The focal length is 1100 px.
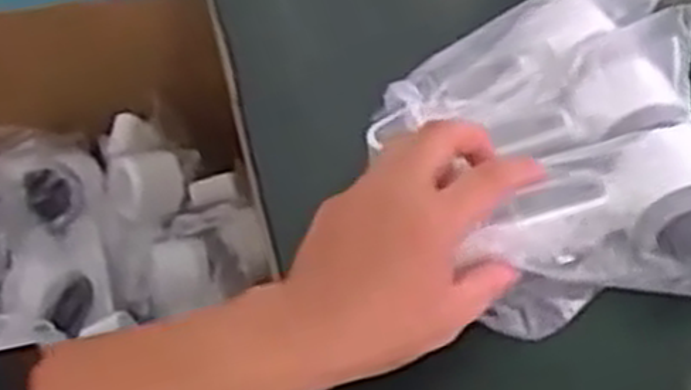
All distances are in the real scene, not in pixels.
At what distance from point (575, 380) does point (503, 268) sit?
65 mm

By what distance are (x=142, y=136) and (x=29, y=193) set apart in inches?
4.62

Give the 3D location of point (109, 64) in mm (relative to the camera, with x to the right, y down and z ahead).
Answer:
(-207, -115, 977)

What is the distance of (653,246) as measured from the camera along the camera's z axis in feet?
1.775

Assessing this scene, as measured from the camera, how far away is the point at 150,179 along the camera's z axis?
0.956m

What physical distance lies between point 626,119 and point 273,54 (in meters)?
0.316

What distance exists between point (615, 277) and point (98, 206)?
541 millimetres

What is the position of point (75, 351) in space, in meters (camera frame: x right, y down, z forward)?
(-0.118, 0.068, 0.498)

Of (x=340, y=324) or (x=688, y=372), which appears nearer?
(x=340, y=324)

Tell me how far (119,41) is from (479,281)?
54.0cm

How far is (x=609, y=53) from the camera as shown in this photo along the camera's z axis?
57.5 centimetres

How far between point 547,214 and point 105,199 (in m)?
0.519

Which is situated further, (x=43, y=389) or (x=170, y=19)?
(x=170, y=19)

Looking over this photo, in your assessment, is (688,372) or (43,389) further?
(688,372)

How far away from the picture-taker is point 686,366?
537 millimetres

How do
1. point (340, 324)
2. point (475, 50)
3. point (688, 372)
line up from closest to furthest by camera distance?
point (340, 324) < point (688, 372) < point (475, 50)

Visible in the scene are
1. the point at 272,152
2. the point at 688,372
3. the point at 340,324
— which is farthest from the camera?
the point at 272,152

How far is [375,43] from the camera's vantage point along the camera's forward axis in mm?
793

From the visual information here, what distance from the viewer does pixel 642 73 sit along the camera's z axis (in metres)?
0.575

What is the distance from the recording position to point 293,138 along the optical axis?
84.2 centimetres

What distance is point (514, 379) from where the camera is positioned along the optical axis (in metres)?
0.540

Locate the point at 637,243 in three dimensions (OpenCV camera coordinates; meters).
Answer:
(0.146, 0.024, 0.544)

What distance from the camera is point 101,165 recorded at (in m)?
0.987
